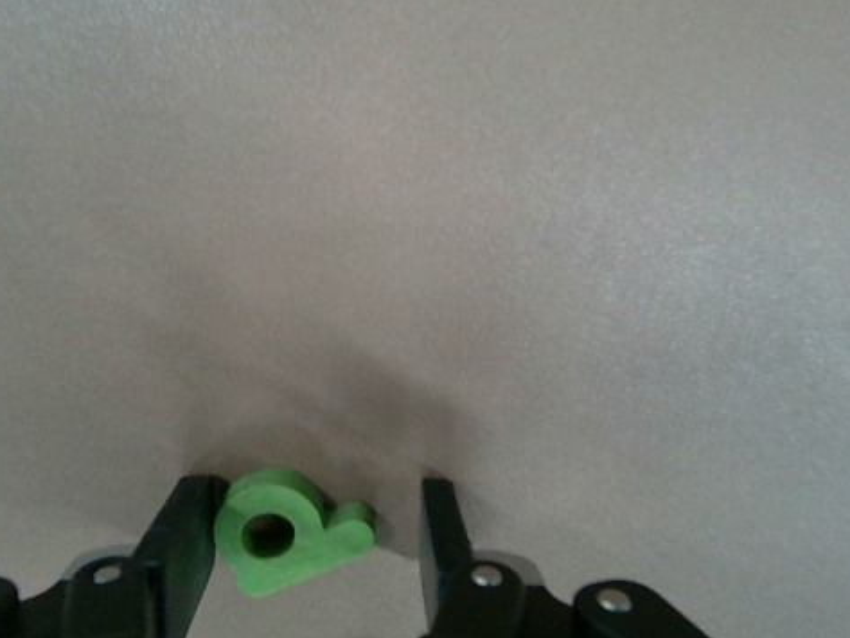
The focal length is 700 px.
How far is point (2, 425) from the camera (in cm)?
15.4
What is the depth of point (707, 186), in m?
0.142
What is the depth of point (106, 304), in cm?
14.8
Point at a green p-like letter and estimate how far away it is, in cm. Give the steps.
Location: (283, 538)
Edge pixels: (271, 468), (313, 574)
Size in the image = √((313 - 271)² + (574 - 468)²) = 114 px
True size ≈ 2.5 cm
Distance from the camera = focal length · true size / size in the image = 700 · 2.5 / 114 = 15.4 cm
